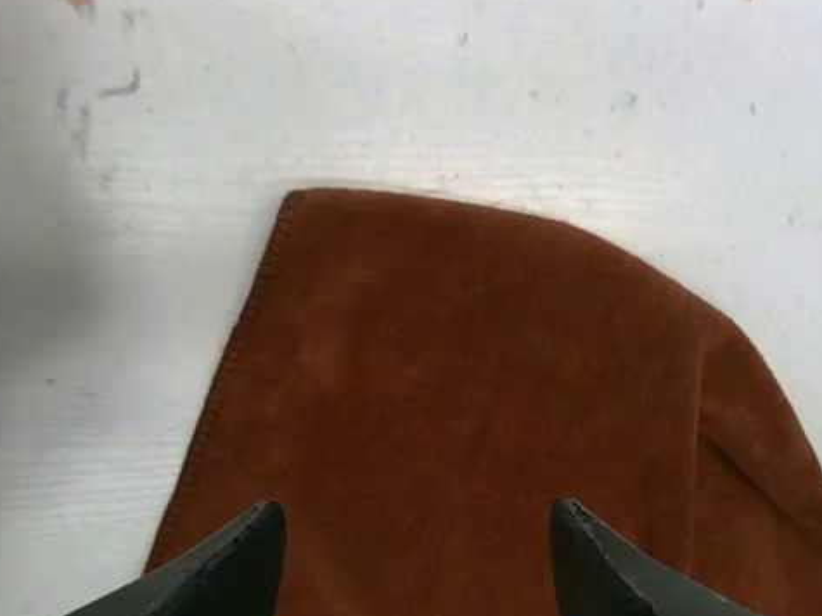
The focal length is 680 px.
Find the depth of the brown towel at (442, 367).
283 mm

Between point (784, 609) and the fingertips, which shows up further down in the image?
point (784, 609)

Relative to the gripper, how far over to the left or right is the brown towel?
3 mm to the right

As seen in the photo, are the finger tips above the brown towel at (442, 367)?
no

